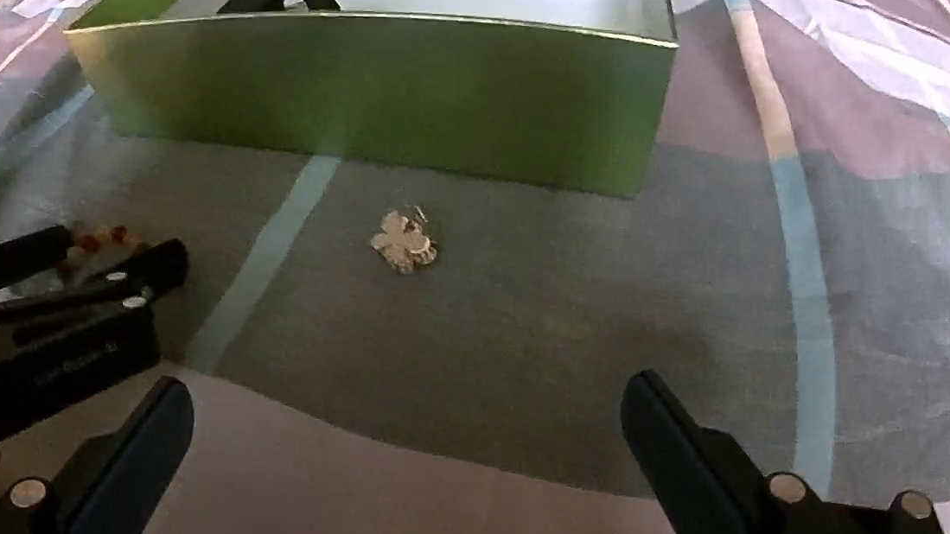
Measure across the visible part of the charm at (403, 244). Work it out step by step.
Real size ≈ 2.2 cm
Edge pixels: (389, 213), (415, 269)
Size in pixels = √((415 − 389)² + (269 − 213)²) = 62 px
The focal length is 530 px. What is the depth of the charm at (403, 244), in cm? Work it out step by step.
Depth = focal length × real size / size in pixels = 530 × 2.2 / 62 = 18.8 cm
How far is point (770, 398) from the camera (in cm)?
13.8
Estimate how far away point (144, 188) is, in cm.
23.3
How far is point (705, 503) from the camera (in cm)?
7.0
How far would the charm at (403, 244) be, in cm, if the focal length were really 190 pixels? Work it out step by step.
Depth = focal length × real size / size in pixels = 190 × 2.2 / 62 = 6.7 cm
